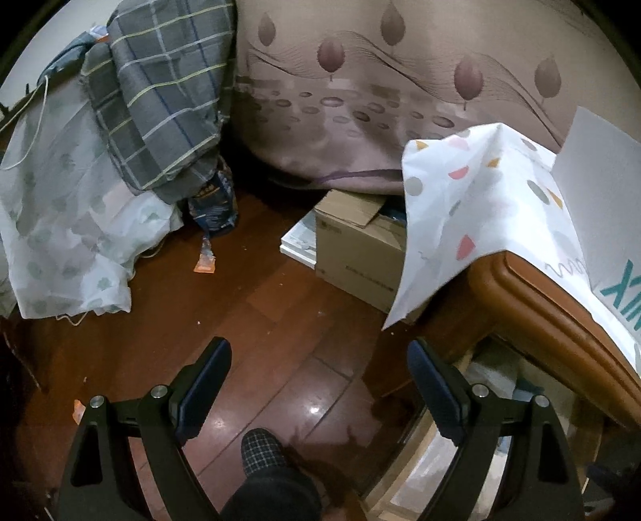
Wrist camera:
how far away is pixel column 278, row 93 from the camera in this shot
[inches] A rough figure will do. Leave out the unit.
19
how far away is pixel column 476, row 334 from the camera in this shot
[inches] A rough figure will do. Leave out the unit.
7
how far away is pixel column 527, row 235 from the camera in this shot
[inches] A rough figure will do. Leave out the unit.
5
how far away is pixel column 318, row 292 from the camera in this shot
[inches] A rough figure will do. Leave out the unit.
26
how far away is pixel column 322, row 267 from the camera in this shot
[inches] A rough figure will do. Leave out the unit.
25
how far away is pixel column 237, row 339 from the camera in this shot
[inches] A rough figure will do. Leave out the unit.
23
